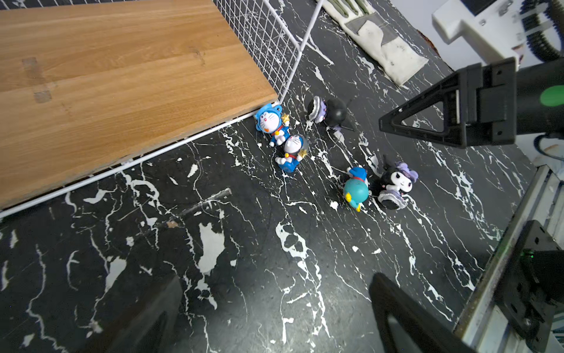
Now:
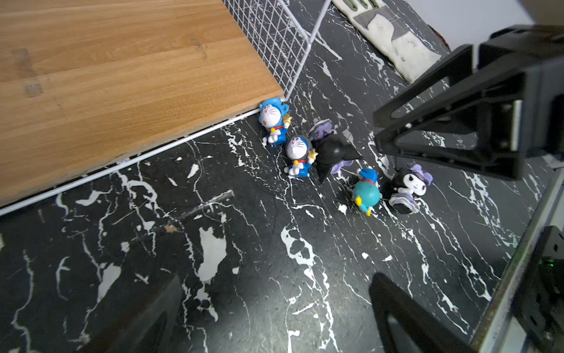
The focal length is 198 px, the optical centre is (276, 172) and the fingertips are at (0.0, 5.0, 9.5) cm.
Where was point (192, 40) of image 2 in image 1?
[191, 47]
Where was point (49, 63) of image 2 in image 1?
[57, 70]
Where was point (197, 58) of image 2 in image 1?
[196, 64]
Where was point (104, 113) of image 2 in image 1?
[109, 117]
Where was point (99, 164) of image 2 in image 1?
[104, 164]
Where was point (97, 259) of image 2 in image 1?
[104, 252]
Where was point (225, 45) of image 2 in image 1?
[222, 52]
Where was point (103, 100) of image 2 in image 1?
[108, 105]
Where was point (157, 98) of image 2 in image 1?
[158, 103]
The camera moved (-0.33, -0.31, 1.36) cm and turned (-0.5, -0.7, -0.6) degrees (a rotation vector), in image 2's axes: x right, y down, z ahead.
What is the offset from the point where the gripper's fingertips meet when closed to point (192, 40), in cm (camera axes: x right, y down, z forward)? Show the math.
In image 1: (191, 47)
Lens distortion: small
Corrected for the turn = (191, 47) rotated by (0.5, 0.7, 0.6) degrees = (195, 44)
Disparity in y = 44 - 40 = 4 px, too small to triangulate
Depth by eye: about 23.3 cm
Right of the camera: about -9.8 cm
Down from the camera: about -14.6 cm
Offset = (right, down, depth) - fingertips = (-9.8, -14.6, 23.3) - (0.0, 5.0, 9.5) = (-9.8, -19.6, 13.8) cm
If I closed now, would that point be between the fingertips? no
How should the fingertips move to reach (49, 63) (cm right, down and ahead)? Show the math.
In image 1: (57, 70)
Lens distortion: small
Corrected for the turn = (57, 70) rotated by (0.5, 0.7, 0.6) degrees = (62, 67)
Disparity in x = 62 - 49 = 13 px
Pixels from centre = 62 - 276 = -214 px
Depth = (focal length * move right - pixels from centre * move ahead) / disparity = (198 * (-0.33) - (-214) * 1.36) / 13 = (-65.34 - (-291.04)) / 13 = 225.7 / 13 = 17.4 cm
Right of the camera: about -20.0 cm
Down from the camera: about -9.0 cm
Offset = (right, down, depth) - fingertips = (-20.0, -9.0, 17.4) - (0.0, 5.0, 9.5) = (-20.0, -14.0, 7.9) cm
If I closed now, would that point be between the fingertips? no
